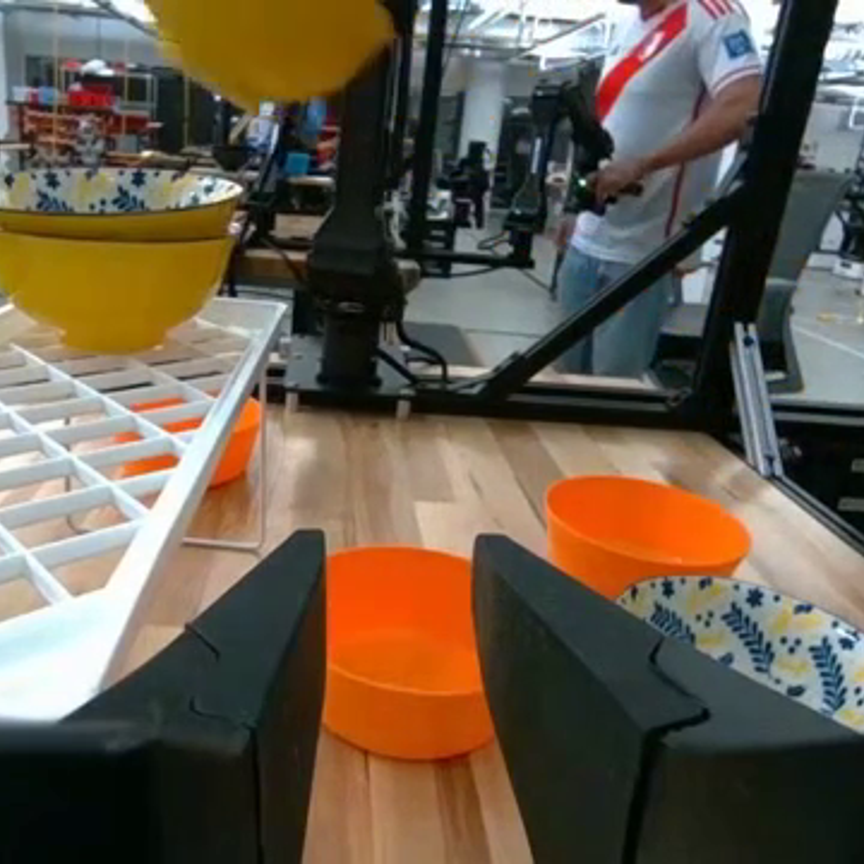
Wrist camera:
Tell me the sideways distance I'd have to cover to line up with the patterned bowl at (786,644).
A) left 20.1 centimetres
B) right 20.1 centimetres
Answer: B
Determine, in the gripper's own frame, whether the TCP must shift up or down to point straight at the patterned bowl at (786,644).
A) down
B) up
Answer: A
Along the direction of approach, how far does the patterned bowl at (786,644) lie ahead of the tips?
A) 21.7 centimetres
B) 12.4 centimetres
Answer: A
